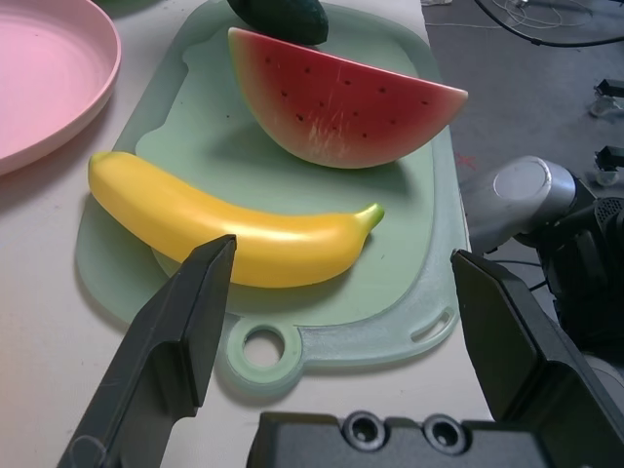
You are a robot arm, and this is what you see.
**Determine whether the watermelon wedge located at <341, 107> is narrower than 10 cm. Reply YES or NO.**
YES.

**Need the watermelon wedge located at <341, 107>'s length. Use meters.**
0.11 m.

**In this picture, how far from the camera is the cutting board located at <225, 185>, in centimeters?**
23 cm.

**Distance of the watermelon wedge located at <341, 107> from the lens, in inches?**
8 in.

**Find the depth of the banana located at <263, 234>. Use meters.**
0.17 m.

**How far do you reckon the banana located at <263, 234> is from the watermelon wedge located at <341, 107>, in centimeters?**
9 cm.

